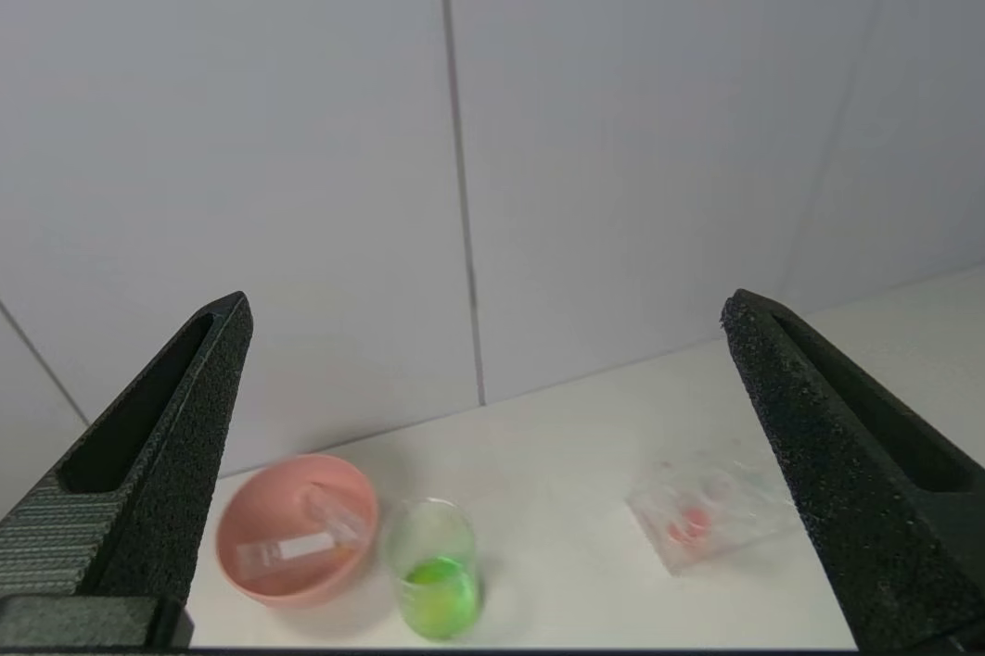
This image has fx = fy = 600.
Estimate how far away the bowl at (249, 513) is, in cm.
58.4
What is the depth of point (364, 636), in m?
0.543
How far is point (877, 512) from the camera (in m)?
0.076
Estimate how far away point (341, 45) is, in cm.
43.3
